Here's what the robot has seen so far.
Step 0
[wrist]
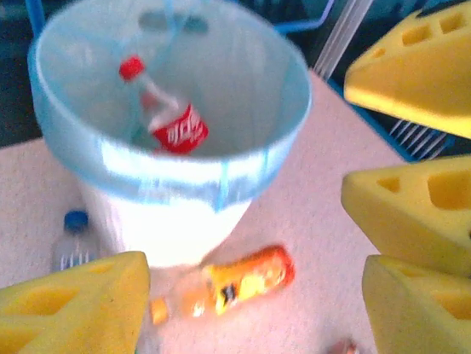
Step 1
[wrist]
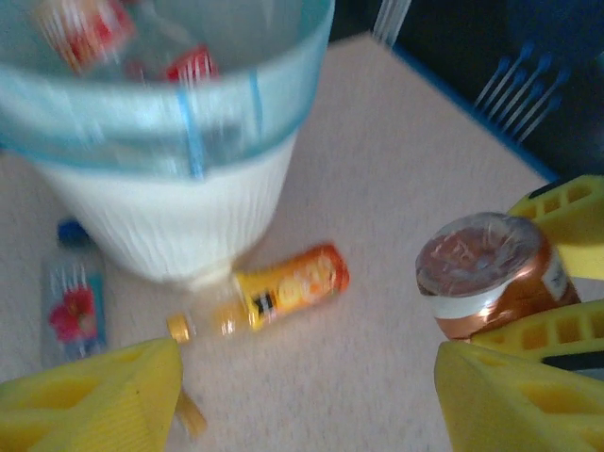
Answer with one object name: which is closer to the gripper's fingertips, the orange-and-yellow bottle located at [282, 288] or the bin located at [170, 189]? The bin
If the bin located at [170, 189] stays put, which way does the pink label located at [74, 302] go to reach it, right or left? Right
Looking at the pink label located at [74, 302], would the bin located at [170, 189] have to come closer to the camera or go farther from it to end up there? Farther
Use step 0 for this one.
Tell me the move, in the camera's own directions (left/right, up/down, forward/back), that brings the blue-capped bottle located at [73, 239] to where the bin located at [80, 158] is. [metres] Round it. Right: 0.10 m, up: 0.11 m and back: 0.18 m
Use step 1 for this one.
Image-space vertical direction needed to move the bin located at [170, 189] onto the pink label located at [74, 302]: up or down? Down
